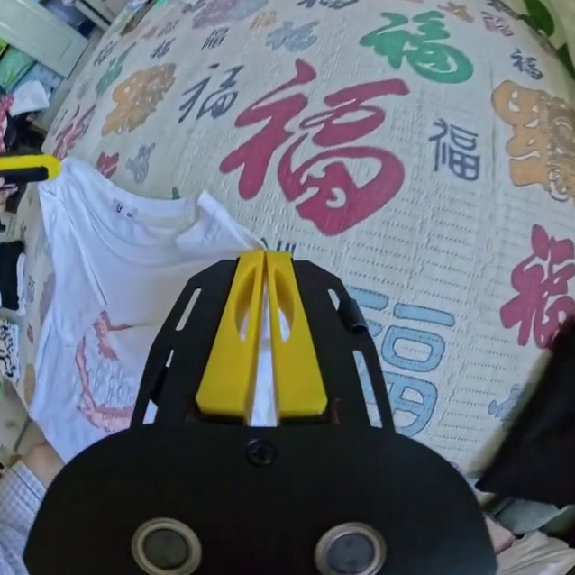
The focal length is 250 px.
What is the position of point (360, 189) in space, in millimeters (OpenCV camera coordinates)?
(77, -97, 242)

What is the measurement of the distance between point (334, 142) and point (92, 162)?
47.8cm

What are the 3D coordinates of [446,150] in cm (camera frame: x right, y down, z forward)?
(17.3, -13.8, 21.6)

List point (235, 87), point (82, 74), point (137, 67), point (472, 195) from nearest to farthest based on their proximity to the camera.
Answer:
point (472, 195), point (235, 87), point (137, 67), point (82, 74)

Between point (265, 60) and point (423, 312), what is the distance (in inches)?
15.25

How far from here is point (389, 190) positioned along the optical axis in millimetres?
234

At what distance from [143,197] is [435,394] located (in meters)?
0.44

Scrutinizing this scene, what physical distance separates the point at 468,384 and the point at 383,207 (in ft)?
0.64

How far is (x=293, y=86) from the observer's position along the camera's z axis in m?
0.26

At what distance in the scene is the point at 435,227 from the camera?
22.2 centimetres

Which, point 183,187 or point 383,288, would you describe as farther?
point 183,187

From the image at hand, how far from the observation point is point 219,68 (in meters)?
0.30

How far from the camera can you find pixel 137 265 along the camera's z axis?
0.32 metres

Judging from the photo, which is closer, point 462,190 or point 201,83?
point 462,190

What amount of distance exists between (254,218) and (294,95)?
17.0 cm

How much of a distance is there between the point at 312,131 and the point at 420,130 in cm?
12.3

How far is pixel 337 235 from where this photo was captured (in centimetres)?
24.8

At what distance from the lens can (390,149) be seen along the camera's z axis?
0.23 metres

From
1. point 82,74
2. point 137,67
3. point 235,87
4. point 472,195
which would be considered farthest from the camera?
point 82,74

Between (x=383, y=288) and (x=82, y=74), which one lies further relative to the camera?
(x=82, y=74)

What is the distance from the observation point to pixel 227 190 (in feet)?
0.93

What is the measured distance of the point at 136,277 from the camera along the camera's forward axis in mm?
320

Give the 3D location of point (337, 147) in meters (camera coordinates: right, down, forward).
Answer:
(0.058, -0.150, 0.248)
